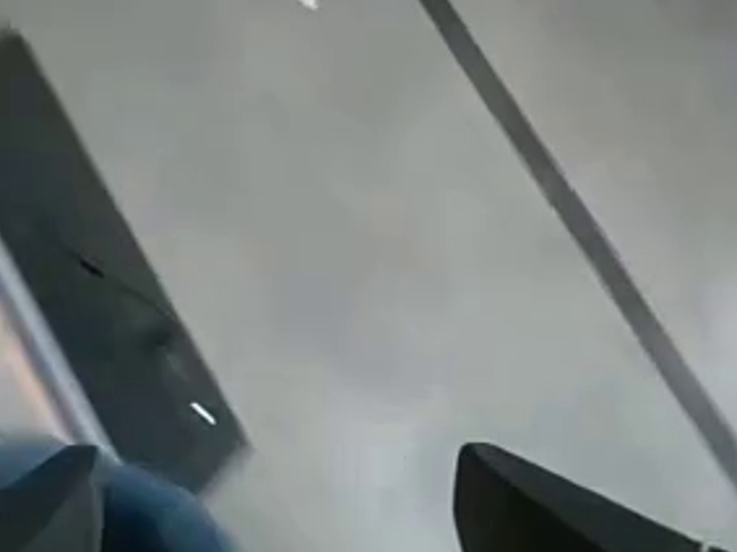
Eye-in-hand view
Between the point at [269, 199] and the point at [553, 6], the one more in the foreground is the point at [269, 199].
Between the point at [694, 139] and the point at [287, 548], the one more in the foreground is the point at [287, 548].
Between the point at [714, 24] and the point at [347, 147], the one more in the foreground is the point at [347, 147].
By my estimate, the point at [196, 264] is 129 cm from the camera.
As the crow flies, the point at [347, 147] to the point at [196, 264] is 38 cm.
